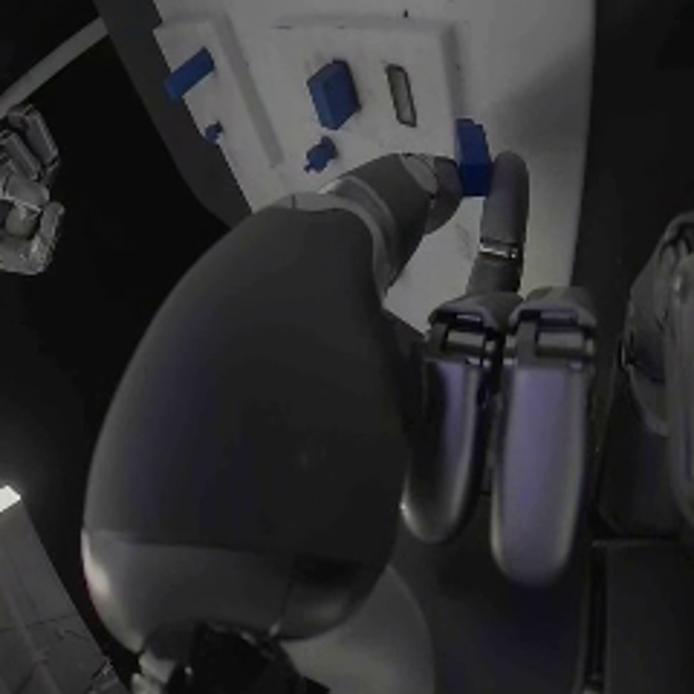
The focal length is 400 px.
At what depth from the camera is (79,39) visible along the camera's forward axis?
3.272 ft

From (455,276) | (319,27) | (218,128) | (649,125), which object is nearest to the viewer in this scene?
(649,125)

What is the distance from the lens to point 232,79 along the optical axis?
242 mm

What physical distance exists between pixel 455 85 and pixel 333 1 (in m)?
0.069

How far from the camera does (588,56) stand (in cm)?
8.9

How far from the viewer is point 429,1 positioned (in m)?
0.115

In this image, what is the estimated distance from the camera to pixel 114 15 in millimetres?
442

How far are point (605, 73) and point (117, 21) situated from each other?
2.101 ft

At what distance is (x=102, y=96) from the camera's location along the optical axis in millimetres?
1144

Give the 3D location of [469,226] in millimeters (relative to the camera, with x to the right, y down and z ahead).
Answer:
(61, -47, 184)

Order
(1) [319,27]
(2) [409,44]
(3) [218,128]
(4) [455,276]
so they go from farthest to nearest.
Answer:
1. (3) [218,128]
2. (4) [455,276]
3. (1) [319,27]
4. (2) [409,44]

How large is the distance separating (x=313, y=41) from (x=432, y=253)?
11.8 cm

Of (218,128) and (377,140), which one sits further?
(218,128)

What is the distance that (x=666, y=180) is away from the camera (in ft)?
0.324

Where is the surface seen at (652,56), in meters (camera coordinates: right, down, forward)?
(0.090, -0.065, 0.077)

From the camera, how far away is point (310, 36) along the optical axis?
0.529ft

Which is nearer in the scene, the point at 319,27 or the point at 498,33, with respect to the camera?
the point at 498,33

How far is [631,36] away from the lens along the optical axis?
78 mm

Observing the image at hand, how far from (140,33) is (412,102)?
45.5 cm

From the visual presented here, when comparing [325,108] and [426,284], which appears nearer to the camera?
[325,108]

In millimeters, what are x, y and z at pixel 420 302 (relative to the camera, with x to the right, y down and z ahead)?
(53, -25, 278)

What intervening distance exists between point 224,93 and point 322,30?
0.494ft
